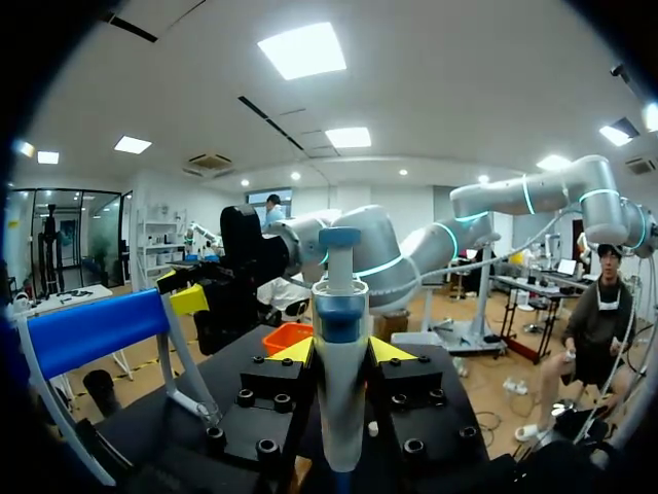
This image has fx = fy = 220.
Of the point at (160, 268) and the point at (465, 337), which lies nearer to the camera? Answer: Looks like the point at (465, 337).
Of the point at (478, 341) and the point at (161, 238), which lies nearer to the camera? Answer: Looks like the point at (478, 341).
Quick one: depth of the point at (322, 161)? Answer: It's 3.76m away.
